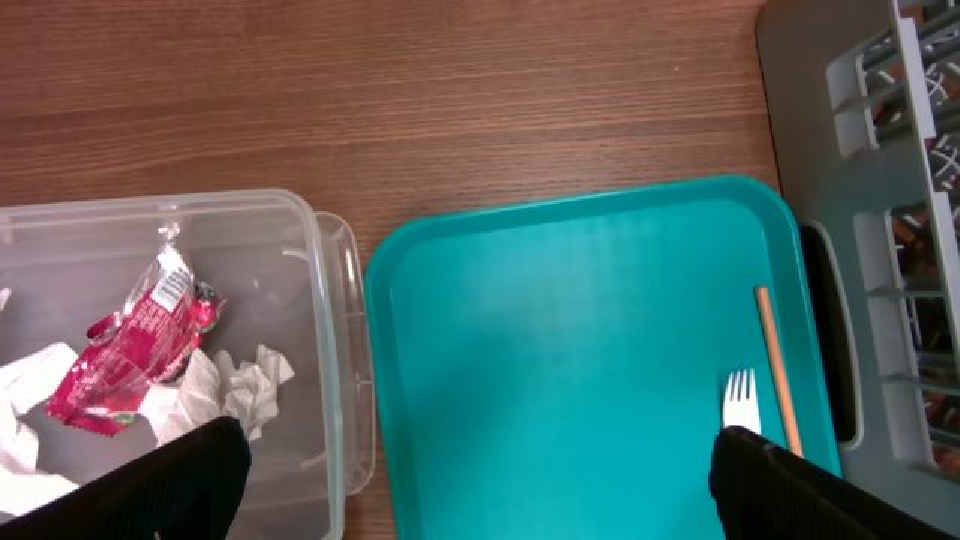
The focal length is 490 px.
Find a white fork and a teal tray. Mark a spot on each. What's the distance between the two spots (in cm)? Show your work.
White fork: at (741, 405), depth ~ 33.7 cm
Teal tray: at (564, 320), depth ~ 34.2 cm
Offset across the image ~ 13.6 cm
Depth offset = 34.2 - 33.7 = 0.5 cm
Distance = sqrt(offset across the image**2 + depth offset**2) = sqrt(13.6**2 + 0.5**2) = 13.6 cm
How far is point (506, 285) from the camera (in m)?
0.34
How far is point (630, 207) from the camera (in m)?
0.34
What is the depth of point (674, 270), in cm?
34.7
